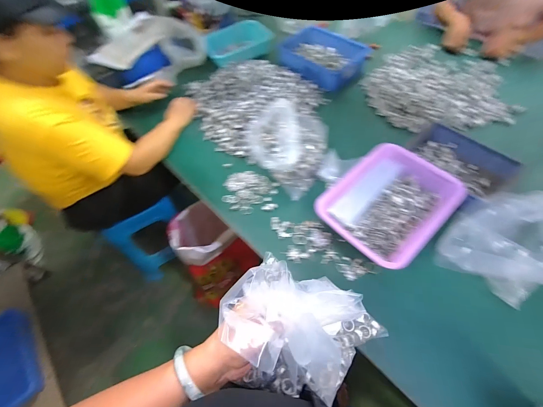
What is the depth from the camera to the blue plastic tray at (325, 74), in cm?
95.9
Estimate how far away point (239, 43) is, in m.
0.97
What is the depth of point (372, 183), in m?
0.56
